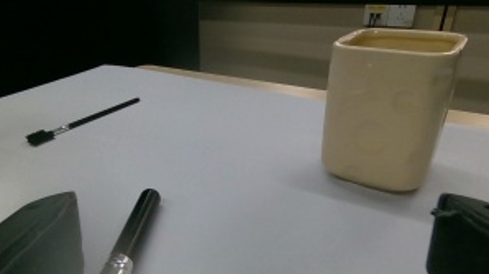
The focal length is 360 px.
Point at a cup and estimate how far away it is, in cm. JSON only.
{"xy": [391, 77], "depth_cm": 23.7}
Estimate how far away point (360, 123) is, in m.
0.263
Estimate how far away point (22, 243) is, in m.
0.065
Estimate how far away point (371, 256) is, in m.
0.225
